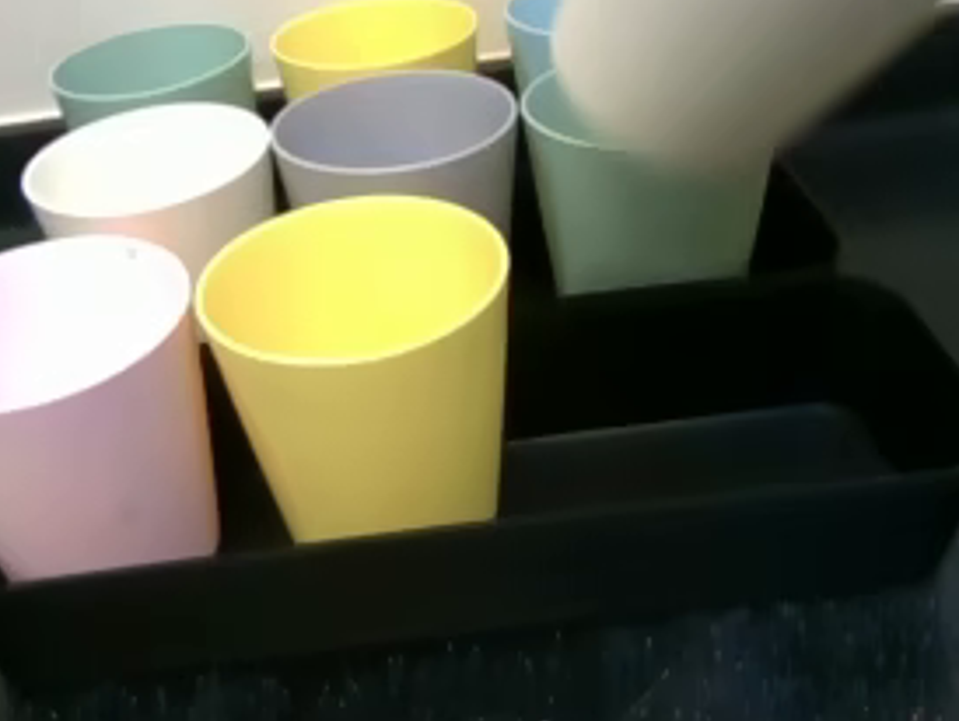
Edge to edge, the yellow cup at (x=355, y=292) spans 0.063 m.
